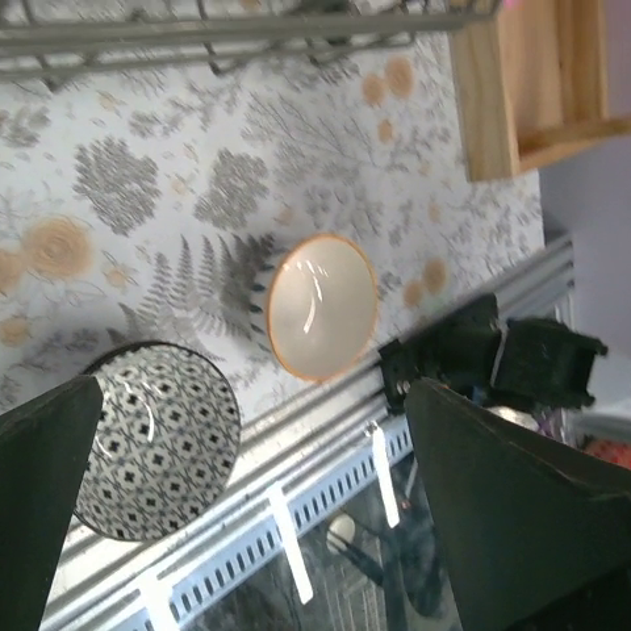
end effector to the cream bowl at pixel (316, 289) axial (millimetres): 224
approach-axis distance from the jaw tips to the black-and-white bowl at pixel (163, 454) (millimetres): 71
gripper lateral delta to the black-and-white bowl at pixel (163, 454) (millimetres; count right as positive): -64
required lateral move for the cream bowl at pixel (316, 289): right
